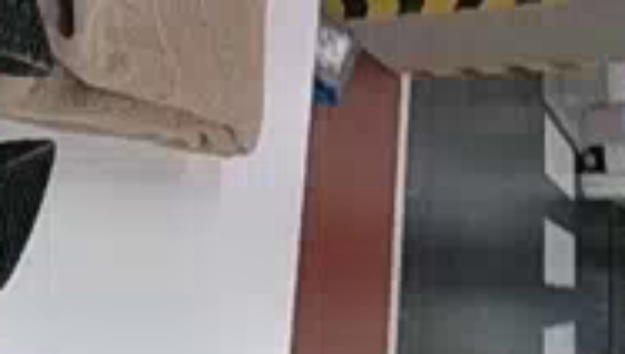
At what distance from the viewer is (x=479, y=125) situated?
4433 mm

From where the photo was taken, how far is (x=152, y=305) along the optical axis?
0.403 meters

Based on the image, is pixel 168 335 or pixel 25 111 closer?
pixel 25 111

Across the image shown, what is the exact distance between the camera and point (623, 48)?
2.479 metres

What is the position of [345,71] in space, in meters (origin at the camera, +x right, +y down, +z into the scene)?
(0.103, -0.333, 2.262)

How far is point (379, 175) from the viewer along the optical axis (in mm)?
2988

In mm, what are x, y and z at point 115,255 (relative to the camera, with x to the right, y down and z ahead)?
(-101, 40, 375)

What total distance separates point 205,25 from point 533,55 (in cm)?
244.6

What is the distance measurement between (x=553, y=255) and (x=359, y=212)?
4.302 metres

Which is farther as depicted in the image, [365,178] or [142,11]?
[365,178]

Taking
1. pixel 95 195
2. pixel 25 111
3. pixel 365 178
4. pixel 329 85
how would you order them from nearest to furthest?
pixel 25 111 < pixel 95 195 < pixel 329 85 < pixel 365 178

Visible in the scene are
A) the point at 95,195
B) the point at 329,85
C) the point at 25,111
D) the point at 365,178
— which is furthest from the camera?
the point at 365,178

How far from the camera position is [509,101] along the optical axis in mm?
5148

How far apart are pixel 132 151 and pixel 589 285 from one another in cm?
917.5

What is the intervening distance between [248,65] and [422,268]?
3180mm

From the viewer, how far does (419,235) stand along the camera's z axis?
3.418 meters

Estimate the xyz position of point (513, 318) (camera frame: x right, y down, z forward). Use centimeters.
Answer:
(138.8, 97.5, 518.7)

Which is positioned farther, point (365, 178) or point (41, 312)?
point (365, 178)

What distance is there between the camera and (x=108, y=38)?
0.947 ft

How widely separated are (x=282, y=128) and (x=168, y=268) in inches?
5.82

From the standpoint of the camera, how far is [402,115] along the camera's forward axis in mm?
3222

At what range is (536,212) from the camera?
19.732 ft

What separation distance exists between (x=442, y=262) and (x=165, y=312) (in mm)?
3460
